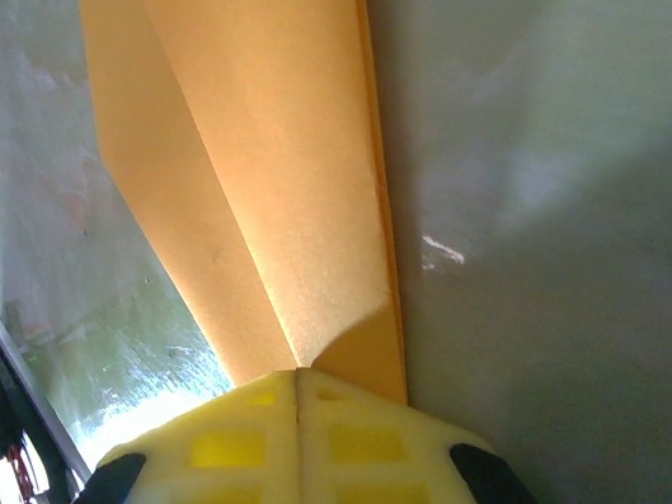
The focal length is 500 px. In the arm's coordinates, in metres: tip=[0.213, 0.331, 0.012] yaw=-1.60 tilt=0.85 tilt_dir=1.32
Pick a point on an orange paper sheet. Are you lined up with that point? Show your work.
Orange paper sheet: at (226, 31)
Spot straight below the gripper: (309, 386)
Gap right in the picture ≈ -0.011 m
Gap up in the picture ≈ 0.066 m
Picture right, in the arm's axes = (cos(yaw), sin(yaw)) = (cos(-1.60), sin(-1.60)) = (-0.029, -1.000)
Picture up, in the arm's axes = (-sin(yaw), cos(yaw)) = (1.000, -0.029)
Move = gap right × picture right + gap up × picture up = -0.011 × (-0.029, -1.000) + 0.066 × (1.000, -0.029) = (0.066, 0.009) m
Target = tip + move = (0.213, 0.331) + (0.066, 0.009) = (0.279, 0.340) m
Length of the move = √(0.066² + 0.009²) = 0.067 m
Lined up (within 0.02 m)? 0.067 ≥ 0.02, so no
